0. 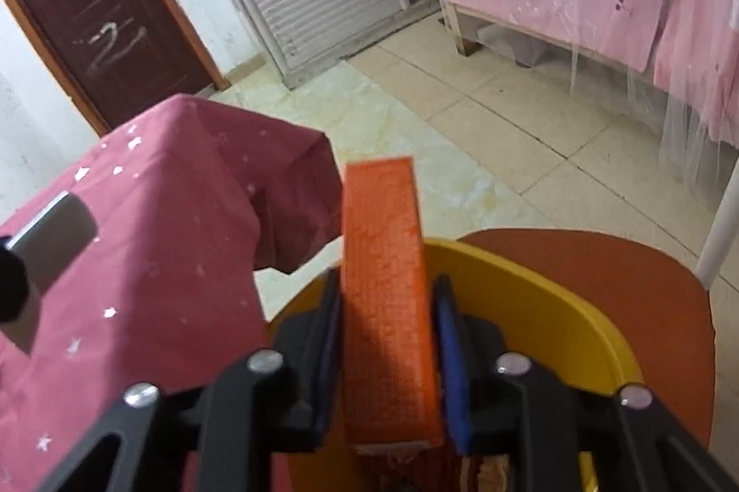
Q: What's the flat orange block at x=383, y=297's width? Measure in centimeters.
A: 2.3
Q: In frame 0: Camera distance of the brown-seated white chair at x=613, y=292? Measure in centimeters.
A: 40.0
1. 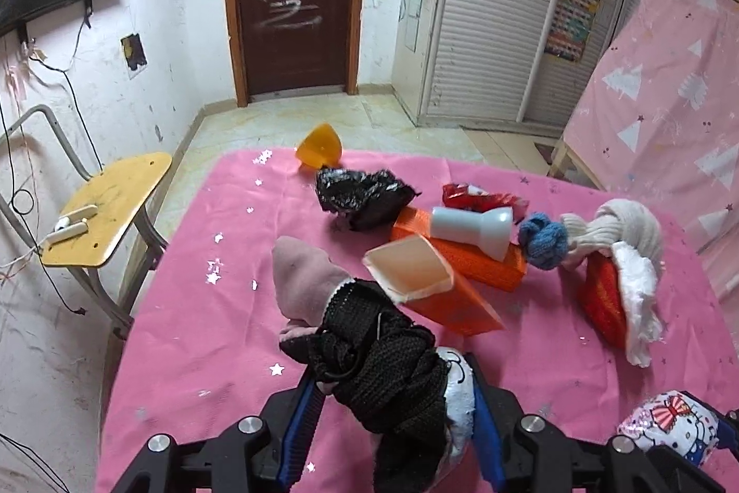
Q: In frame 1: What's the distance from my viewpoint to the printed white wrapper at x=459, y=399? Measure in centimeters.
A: 9.3
